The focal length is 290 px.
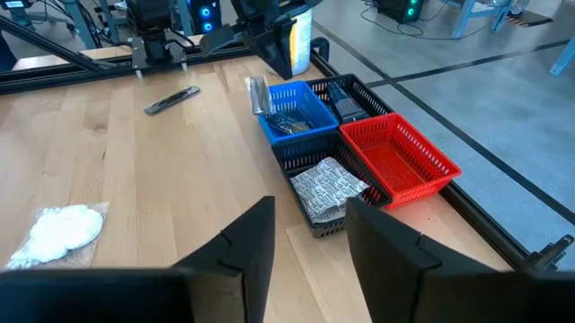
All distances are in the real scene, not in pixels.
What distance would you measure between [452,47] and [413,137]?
2.90m

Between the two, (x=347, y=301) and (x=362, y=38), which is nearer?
(x=347, y=301)

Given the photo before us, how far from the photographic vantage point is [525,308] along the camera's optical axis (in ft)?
0.12

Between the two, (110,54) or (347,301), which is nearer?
(347,301)

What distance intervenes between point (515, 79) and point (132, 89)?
280.7 cm

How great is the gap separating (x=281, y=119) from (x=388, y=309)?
496 millimetres

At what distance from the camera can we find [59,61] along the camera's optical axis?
2.321 ft

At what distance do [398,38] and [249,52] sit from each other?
2.66 metres

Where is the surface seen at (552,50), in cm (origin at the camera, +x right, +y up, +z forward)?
(250.4, 103.4, 270.2)

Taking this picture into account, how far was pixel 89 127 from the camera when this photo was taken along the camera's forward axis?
0.55m

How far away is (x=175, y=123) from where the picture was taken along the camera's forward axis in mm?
561

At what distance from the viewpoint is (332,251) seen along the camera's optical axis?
36.9 cm

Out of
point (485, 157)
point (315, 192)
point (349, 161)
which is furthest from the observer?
point (485, 157)

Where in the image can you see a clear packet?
(258, 94)

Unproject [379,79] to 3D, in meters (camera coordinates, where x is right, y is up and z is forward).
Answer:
(0.757, 0.657, 2.331)

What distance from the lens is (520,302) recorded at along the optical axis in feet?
0.12

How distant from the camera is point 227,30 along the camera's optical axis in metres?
0.35

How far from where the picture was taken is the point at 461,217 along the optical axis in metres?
0.40
